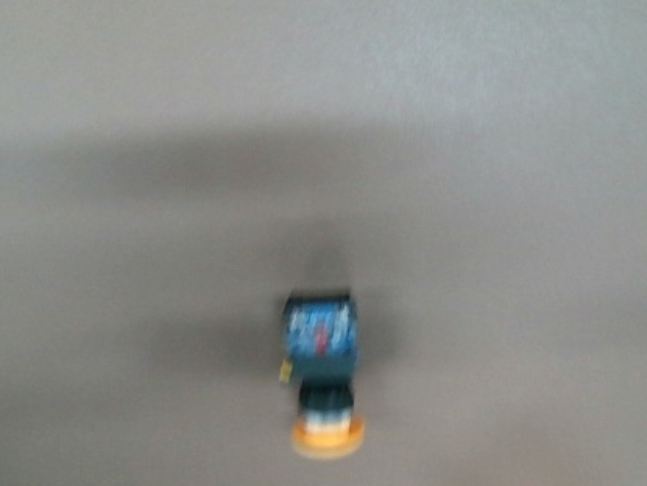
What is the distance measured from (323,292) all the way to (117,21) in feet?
0.542

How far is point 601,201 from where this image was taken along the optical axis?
0.304 meters

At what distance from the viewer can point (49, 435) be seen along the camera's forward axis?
342 mm

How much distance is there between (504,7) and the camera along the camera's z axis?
28.7 centimetres

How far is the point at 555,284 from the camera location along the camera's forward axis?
314mm

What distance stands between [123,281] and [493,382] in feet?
0.682

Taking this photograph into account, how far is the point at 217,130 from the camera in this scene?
30.3cm

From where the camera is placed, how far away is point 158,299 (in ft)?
1.058

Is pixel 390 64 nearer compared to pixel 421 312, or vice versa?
pixel 390 64

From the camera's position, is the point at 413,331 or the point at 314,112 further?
the point at 413,331

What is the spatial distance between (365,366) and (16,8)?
0.814 feet

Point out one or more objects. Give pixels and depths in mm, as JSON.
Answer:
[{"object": "button", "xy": [325, 373], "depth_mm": 307}]

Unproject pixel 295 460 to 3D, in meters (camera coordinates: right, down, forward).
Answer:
(-0.016, 0.126, 0.340)

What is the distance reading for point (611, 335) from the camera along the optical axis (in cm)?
31.8

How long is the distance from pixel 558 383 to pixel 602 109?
14.4 cm

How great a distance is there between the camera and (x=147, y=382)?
0.333 m

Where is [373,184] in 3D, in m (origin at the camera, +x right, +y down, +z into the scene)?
(0.025, -0.029, 0.306)

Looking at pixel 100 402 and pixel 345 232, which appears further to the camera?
pixel 100 402
